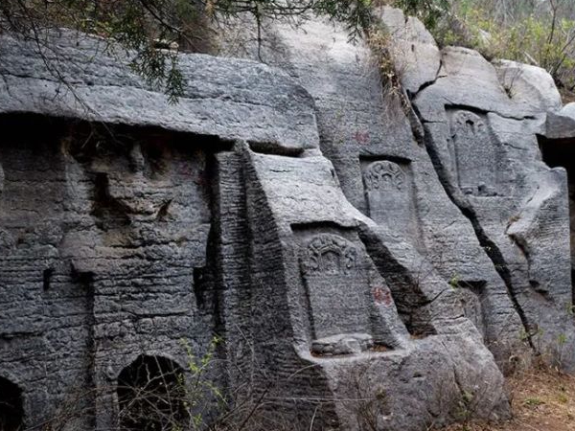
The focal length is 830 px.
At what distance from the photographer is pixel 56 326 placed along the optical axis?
5952 mm

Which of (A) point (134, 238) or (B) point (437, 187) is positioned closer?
(A) point (134, 238)

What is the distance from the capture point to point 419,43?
9.33 metres

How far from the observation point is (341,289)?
6695mm

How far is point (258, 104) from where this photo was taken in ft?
23.1

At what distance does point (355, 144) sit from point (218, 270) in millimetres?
2208

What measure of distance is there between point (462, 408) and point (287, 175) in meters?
2.34

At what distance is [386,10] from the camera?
9.24 m

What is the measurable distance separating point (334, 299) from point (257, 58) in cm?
241

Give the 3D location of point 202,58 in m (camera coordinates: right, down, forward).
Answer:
(-0.69, -1.28, 6.85)

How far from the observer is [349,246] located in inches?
270

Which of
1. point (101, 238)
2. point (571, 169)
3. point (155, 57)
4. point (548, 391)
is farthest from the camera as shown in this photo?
point (571, 169)

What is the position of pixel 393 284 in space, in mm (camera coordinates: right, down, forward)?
(900, 590, 7072)

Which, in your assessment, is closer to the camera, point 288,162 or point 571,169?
point 288,162

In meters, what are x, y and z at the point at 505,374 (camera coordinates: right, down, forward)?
(2.20, 1.61, 8.39)

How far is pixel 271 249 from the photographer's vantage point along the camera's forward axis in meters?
6.54

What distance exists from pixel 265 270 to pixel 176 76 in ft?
6.80

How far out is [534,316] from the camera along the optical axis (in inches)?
359

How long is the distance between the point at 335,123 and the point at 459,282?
2113 millimetres

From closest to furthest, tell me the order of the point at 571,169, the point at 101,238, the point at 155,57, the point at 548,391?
the point at 155,57, the point at 101,238, the point at 548,391, the point at 571,169

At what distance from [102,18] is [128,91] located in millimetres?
574

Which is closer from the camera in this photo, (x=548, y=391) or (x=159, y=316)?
(x=159, y=316)

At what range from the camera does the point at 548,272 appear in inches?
367
